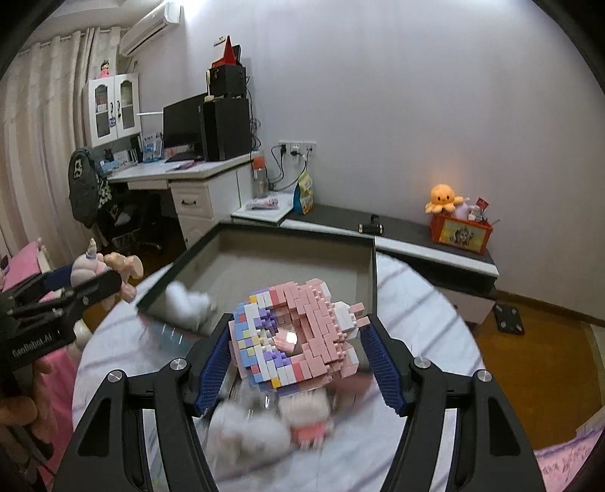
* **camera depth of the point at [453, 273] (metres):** 0.941
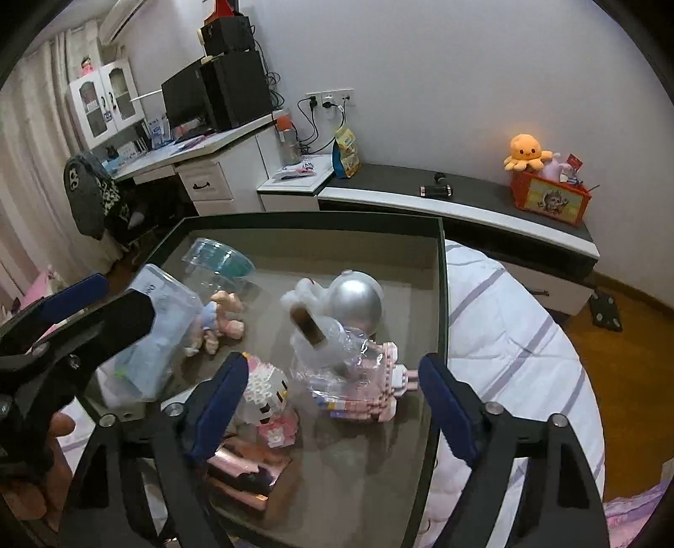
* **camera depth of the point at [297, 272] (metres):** 0.247
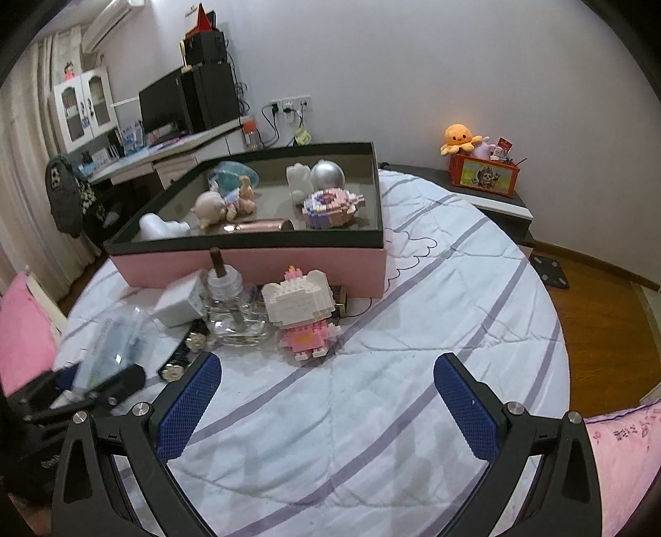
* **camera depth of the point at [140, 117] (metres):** 1.304
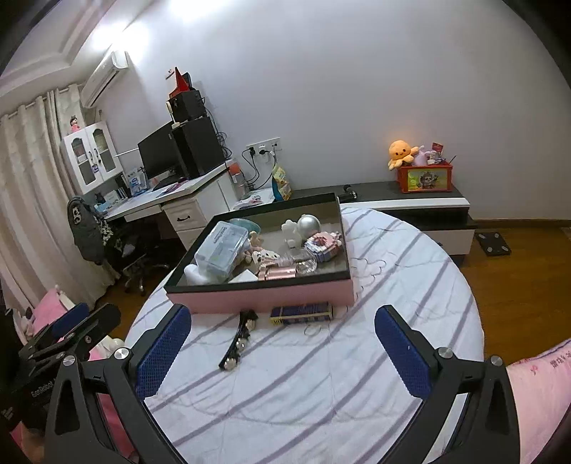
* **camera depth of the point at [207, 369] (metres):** 0.230
